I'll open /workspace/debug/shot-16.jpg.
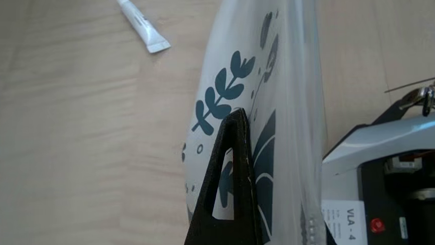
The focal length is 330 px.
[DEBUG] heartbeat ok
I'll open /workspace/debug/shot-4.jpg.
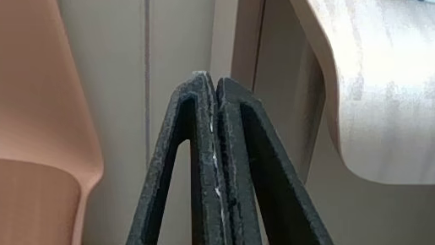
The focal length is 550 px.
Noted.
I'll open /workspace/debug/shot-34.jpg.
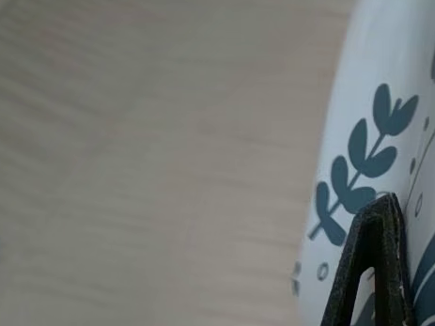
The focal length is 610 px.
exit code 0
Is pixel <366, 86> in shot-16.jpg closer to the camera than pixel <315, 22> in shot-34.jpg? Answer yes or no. No.
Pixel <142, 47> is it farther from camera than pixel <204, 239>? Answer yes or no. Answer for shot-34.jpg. Yes.
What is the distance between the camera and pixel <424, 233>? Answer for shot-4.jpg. 879 millimeters.
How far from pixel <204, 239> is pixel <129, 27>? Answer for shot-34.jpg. 139 millimeters.
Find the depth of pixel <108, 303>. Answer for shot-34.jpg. 252 millimeters.
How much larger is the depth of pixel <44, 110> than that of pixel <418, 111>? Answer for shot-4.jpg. 369 millimeters.
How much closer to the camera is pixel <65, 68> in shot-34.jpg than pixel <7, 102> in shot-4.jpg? 309 millimeters.
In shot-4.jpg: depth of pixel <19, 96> 645 millimeters.
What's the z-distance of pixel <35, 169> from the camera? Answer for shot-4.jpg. 645 millimeters.
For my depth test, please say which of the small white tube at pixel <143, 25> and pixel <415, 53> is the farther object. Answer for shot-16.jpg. Pixel <415, 53>.
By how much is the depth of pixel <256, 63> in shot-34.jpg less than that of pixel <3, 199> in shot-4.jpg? 300 millimeters.
